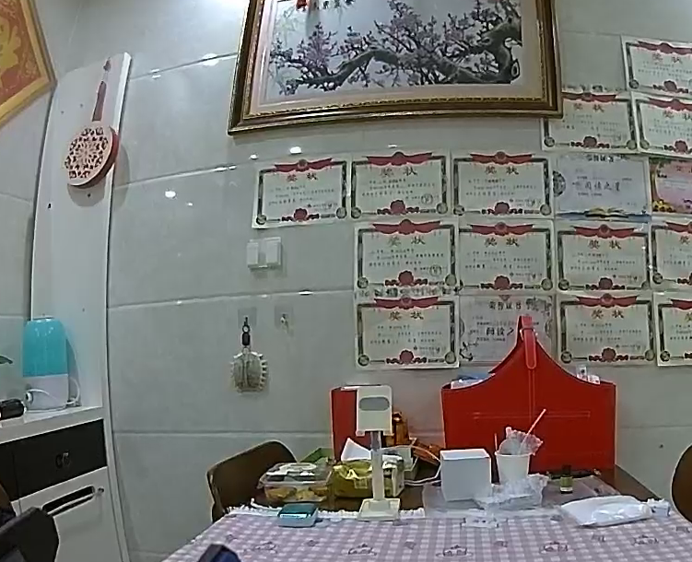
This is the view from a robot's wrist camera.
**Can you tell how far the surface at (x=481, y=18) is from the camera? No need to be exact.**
roughly 156 centimetres

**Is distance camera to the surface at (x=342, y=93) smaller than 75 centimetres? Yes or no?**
no

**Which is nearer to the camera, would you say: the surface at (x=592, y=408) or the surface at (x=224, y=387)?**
the surface at (x=592, y=408)

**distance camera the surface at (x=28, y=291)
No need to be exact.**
roughly 176 centimetres

